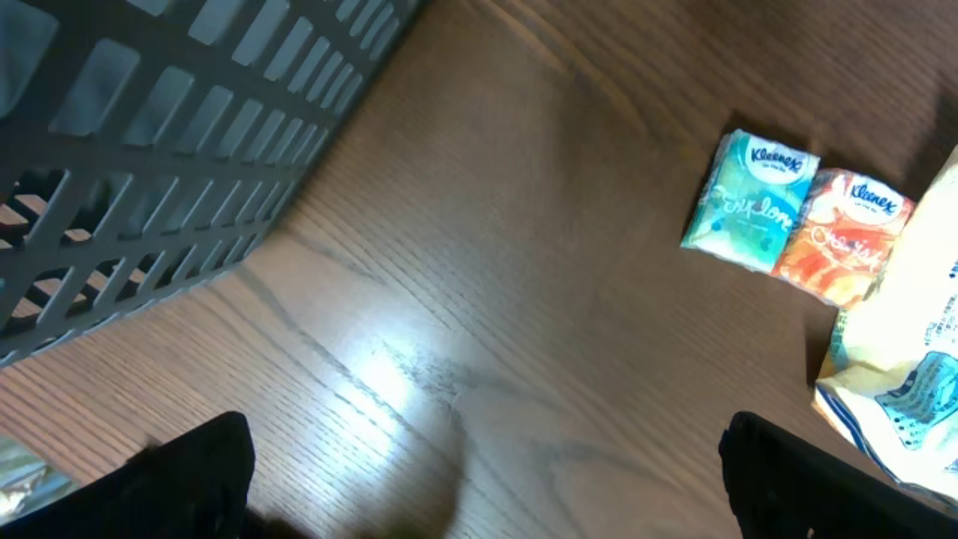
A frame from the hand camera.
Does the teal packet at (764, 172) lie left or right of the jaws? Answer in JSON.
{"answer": "right"}
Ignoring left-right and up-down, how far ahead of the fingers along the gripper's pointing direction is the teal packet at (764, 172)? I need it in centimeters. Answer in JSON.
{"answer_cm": 20.7}
